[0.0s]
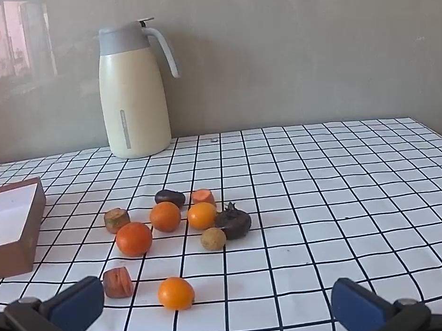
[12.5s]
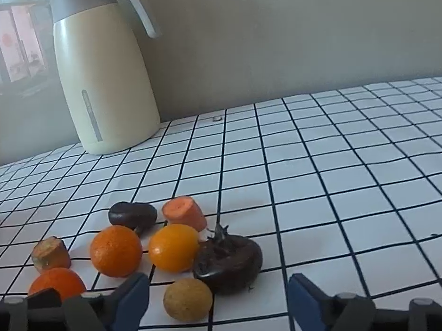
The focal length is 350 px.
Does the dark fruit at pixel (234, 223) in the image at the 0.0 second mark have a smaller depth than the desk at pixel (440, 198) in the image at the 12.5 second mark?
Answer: No.
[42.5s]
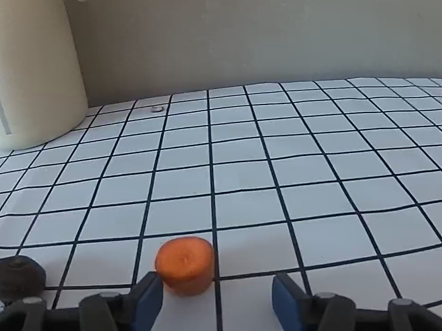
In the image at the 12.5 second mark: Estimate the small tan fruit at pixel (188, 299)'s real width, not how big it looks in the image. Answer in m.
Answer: 0.029 m.
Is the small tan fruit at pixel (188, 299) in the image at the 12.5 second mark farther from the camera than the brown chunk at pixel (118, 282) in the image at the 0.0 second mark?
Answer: No.
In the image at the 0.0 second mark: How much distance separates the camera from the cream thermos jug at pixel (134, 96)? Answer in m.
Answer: 0.628 m.
